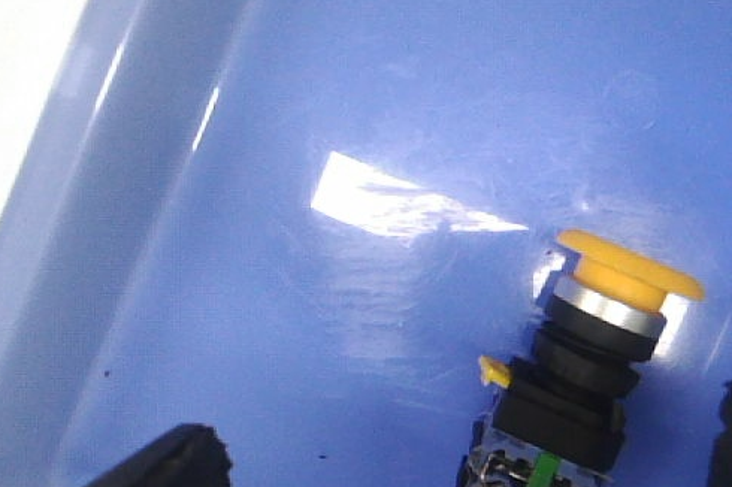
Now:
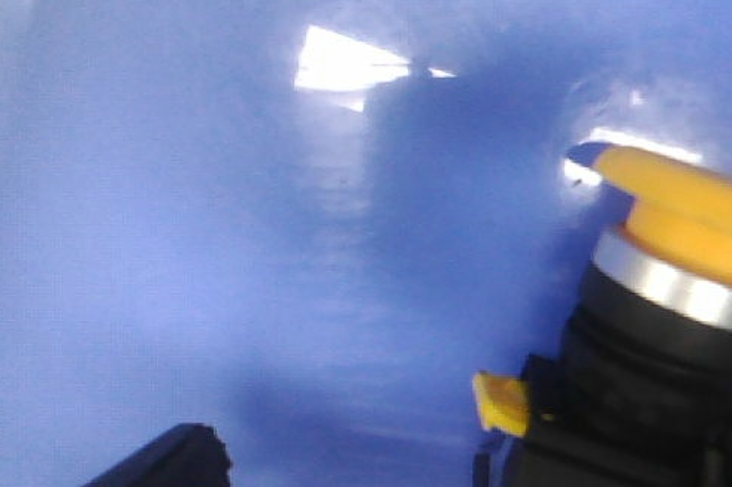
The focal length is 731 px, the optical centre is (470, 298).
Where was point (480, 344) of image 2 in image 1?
[484, 349]
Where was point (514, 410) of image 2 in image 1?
[503, 374]
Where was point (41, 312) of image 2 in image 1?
[211, 311]
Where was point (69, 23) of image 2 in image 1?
[259, 141]
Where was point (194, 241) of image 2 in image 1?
[314, 272]
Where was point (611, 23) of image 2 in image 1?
[573, 163]
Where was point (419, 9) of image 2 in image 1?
[463, 148]
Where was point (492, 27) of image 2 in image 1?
[504, 161]
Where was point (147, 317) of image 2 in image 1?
[277, 318]
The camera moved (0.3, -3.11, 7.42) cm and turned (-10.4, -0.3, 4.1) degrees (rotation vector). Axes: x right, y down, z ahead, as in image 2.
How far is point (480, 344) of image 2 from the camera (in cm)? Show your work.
Match in image 1: (484, 349)
Lens distortion: small
Corrected for the turn = (484, 349) rotated by (10.4, 0.3, -4.1) degrees = (487, 215)
Shift in y = 215 - 344 = -129 px
Pixels from centre = 215 - 298 = -83 px
Depth = (focal length * move down - pixels from centre * move ahead) / shift = (731 * (-3.11) - (-83) * 7.42) / (-129) = (-2273.41 - (-615.86)) / (-129) = -1657.55 / (-129) = 12.8 cm
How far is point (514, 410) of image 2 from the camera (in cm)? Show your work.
Match in image 1: (503, 374)
Lens distortion: small
Corrected for the turn = (503, 374) rotated by (10.4, 0.3, -4.1) degrees = (507, 238)
Shift in y = 238 - 410 = -172 px
Pixels from centre = 238 - 298 = -60 px
Depth = (focal length * move down - pixels from centre * move ahead) / shift = (731 * (-3.11) - (-60) * 7.42) / (-172) = (-2273.41 - (-445.2)) / (-172) = -1828.21 / (-172) = 10.6 cm
